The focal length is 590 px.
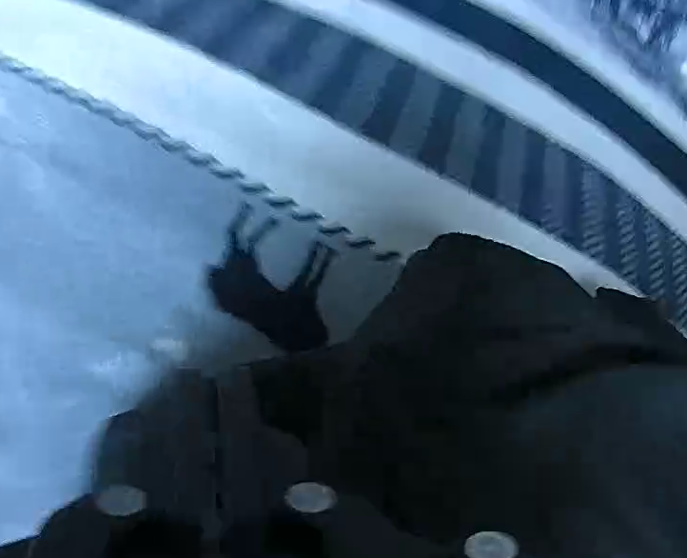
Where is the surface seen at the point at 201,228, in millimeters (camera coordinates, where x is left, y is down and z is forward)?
(62, -22, 249)

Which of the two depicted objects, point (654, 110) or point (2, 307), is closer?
point (2, 307)

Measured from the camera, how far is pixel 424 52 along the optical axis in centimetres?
40.8

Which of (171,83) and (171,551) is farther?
(171,83)

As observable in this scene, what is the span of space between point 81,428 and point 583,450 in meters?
0.168

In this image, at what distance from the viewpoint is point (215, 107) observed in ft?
0.959

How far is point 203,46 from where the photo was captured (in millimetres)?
315

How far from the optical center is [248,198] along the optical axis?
269 millimetres

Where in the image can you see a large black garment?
(609, 435)

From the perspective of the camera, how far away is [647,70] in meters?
0.625

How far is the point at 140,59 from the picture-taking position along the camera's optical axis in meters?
0.290

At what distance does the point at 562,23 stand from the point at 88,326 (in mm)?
586

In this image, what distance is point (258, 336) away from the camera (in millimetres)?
233

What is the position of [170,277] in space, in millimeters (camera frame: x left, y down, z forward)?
(70, 0, 230)

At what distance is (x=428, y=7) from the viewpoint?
1.483 ft

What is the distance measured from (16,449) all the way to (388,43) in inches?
13.83

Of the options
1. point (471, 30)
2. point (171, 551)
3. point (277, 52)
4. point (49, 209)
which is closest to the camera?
point (171, 551)

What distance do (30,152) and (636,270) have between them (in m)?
0.385
